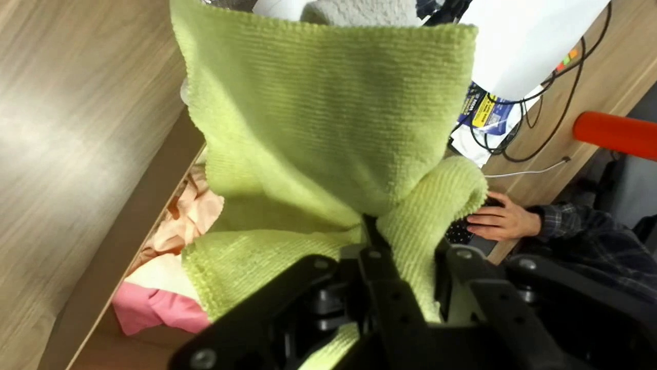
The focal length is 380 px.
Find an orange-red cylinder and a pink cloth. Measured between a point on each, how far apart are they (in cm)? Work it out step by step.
Orange-red cylinder: pixel (616, 133), depth ≈ 86.0 cm
Pink cloth: pixel (159, 309), depth ≈ 67.3 cm
Gap across the image ≈ 101.7 cm
Depth gap = 86.0 − 67.3 = 18.7 cm
Distance = √(gap across the image² + depth gap²) = √(101.7² + 18.7²) = 103.4 cm
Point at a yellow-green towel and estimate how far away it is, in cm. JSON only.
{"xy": [329, 113], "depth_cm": 14.5}
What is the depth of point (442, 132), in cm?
13.7
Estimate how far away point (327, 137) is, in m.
0.150
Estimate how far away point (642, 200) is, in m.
1.581
